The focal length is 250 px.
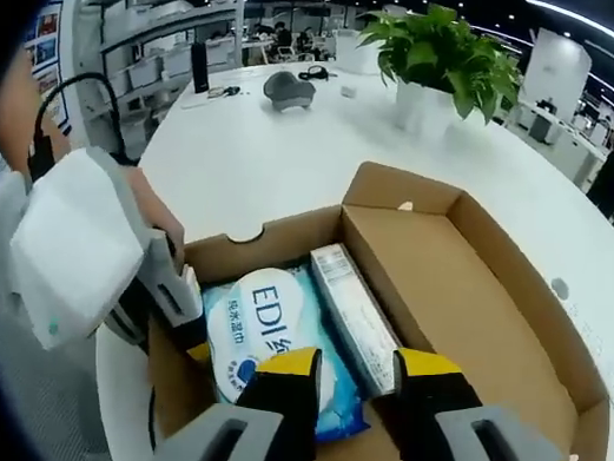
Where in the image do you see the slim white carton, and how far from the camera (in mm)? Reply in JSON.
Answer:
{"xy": [355, 316], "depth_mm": 150}

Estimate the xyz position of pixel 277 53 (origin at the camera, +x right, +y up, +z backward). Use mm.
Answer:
(-753, 3512, -4055)

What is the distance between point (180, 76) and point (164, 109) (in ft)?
1.662

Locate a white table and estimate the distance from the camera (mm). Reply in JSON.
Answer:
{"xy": [308, 139], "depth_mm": 460}

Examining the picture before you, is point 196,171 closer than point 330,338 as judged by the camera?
No

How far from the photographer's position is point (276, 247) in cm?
18.6

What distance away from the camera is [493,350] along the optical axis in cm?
11.8

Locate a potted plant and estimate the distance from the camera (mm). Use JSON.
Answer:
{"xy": [449, 63], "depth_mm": 338}

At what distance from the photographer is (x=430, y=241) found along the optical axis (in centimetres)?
19.4

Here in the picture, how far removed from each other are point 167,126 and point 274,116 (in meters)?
0.305

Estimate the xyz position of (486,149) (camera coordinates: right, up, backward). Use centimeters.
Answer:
(45.8, 22.3, -50.4)

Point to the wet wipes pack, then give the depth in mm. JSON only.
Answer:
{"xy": [274, 334], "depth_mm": 146}

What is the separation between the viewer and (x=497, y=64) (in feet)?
0.975

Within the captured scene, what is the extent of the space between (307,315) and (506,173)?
21.59 inches

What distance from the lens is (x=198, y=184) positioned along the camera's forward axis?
0.363m

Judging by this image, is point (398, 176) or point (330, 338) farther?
point (398, 176)

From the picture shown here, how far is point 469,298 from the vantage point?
15.3cm

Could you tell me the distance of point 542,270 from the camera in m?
0.236

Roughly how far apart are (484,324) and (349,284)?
0.347ft

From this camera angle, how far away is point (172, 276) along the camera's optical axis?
0.129 metres

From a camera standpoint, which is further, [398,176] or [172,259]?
[398,176]
